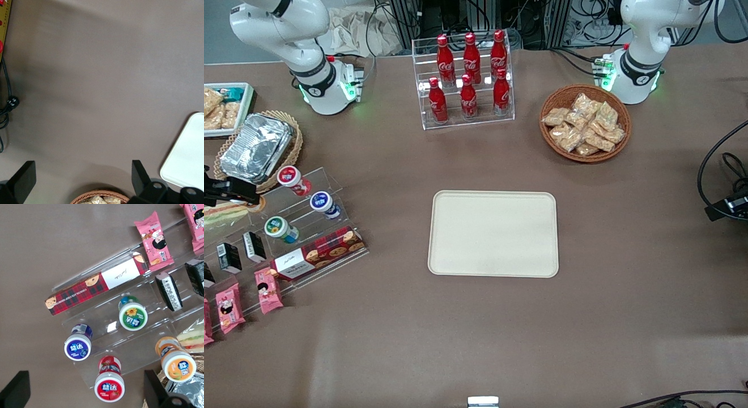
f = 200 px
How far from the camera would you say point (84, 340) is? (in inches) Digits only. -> 15.7
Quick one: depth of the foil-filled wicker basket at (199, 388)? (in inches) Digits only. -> 21.8
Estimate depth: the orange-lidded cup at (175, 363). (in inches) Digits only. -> 13.2
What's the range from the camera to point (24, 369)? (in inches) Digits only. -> 24.2
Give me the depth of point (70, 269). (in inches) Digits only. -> 20.8
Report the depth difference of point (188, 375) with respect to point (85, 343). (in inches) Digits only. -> -2.3
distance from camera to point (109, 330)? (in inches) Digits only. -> 19.8
